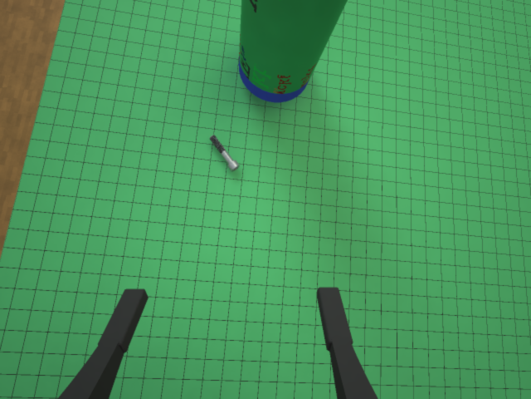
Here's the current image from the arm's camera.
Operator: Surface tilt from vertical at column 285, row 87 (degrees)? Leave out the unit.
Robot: 0
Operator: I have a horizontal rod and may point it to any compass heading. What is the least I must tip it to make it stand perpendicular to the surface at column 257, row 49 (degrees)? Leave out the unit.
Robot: 0
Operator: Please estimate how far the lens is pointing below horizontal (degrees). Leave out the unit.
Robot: 78
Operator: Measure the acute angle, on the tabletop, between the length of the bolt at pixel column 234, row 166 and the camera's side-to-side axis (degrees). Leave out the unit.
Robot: 53
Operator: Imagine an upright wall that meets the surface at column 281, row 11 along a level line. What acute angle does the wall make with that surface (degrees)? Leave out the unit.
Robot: 0
